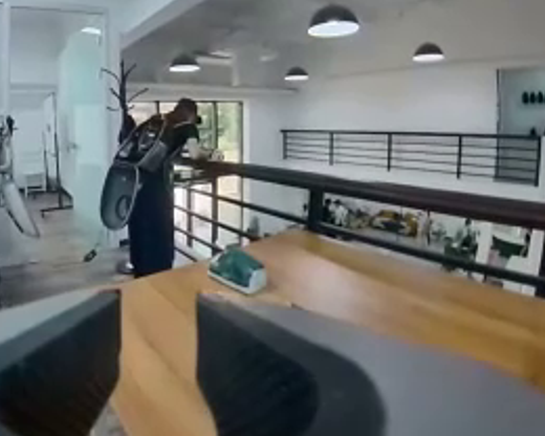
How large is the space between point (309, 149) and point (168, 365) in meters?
8.145

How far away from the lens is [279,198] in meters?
7.891

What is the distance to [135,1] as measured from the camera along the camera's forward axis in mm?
2254

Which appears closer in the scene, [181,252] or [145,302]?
[145,302]

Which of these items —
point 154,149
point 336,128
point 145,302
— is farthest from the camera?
point 336,128

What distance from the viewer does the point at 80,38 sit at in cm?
243.3

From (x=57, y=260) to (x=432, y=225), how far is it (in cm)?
653.8

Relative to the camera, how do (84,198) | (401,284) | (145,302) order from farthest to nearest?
(84,198)
(401,284)
(145,302)

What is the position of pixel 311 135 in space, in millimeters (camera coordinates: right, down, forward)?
(1060, -2091, 8279)

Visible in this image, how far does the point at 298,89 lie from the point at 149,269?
288.96 inches

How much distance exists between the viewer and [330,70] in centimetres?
727.2

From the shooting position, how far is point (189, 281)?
992 millimetres

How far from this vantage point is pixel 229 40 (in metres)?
5.977

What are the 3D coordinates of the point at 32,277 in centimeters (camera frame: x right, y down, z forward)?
(-203.7, 64.8, 230.5)

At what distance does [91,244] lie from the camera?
10.296ft

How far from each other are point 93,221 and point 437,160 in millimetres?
6724

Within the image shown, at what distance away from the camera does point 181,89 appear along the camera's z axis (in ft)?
19.515

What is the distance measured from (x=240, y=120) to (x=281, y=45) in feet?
6.736

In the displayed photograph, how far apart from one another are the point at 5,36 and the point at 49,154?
2.365 metres

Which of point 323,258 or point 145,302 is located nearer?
point 145,302

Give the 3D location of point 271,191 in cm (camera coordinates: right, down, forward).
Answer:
(-1.4, -62.2, 787.1)

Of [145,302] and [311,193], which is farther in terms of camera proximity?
[311,193]

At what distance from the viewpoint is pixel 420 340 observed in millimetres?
768
